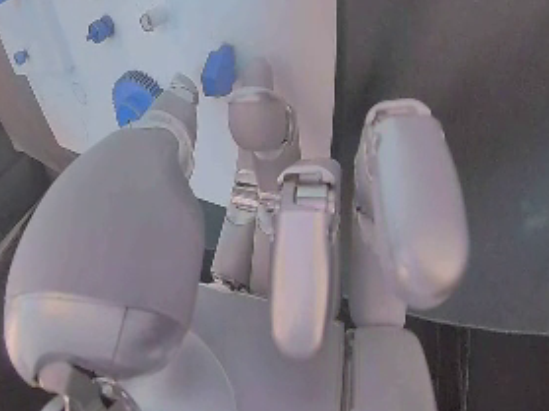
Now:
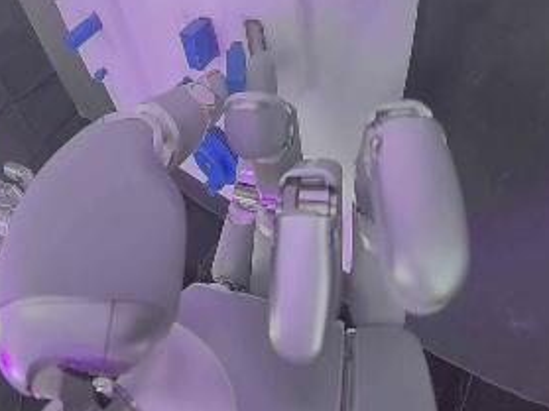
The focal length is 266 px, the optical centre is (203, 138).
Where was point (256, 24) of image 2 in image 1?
out of view
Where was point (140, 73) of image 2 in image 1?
[59, 37]
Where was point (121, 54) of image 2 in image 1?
[41, 23]
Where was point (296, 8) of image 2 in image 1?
out of view
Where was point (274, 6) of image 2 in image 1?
out of view
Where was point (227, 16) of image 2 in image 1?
out of view
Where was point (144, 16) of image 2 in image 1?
out of view
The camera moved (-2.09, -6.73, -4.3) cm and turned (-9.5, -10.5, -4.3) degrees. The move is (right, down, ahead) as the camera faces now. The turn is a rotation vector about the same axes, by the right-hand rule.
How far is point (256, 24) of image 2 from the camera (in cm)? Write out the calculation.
Match in image 1: out of view, so can't triangulate
Depth by eye: about 13.2 cm
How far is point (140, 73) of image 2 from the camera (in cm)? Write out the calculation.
Match in image 1: (59, 37)
Lens distortion: too large to triangulate
Depth by eye: about 26.8 cm
